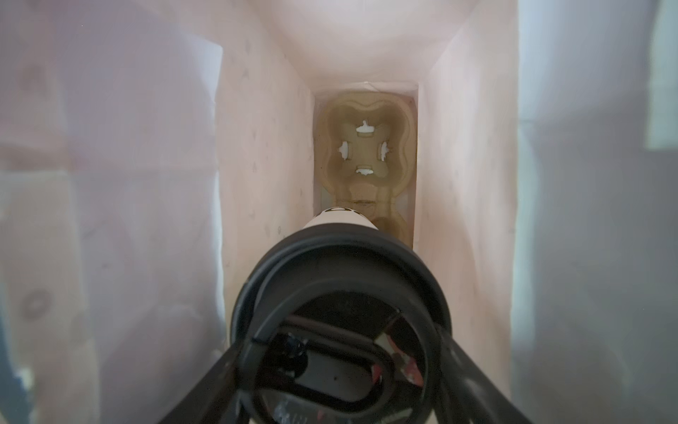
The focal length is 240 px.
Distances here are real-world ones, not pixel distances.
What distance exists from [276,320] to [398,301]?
37mm

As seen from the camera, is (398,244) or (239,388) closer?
(239,388)

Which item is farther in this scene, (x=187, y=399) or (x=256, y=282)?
(x=256, y=282)

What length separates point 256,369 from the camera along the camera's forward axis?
7.3cm

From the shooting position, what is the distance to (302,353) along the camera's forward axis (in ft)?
0.250

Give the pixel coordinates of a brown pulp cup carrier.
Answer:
[363, 146]

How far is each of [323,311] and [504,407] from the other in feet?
0.165

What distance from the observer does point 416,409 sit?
3.13 inches

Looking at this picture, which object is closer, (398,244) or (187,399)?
(187,399)

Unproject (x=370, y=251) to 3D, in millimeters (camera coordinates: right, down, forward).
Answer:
(10, 16, 84)

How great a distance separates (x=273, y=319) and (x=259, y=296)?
17 millimetres

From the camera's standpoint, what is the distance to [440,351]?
7.5cm

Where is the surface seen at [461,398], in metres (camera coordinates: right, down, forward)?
(0.031, 0.048, 0.061)

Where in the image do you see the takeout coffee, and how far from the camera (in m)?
(341, 235), 0.083 m

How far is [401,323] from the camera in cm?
7.6

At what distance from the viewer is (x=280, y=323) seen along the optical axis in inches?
2.84

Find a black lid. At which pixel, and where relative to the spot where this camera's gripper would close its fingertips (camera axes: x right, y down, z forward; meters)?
(341, 290), offset (0.001, -0.025, -0.022)

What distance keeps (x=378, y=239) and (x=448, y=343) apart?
0.038 metres

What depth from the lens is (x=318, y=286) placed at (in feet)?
0.235

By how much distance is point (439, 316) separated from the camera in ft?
0.284
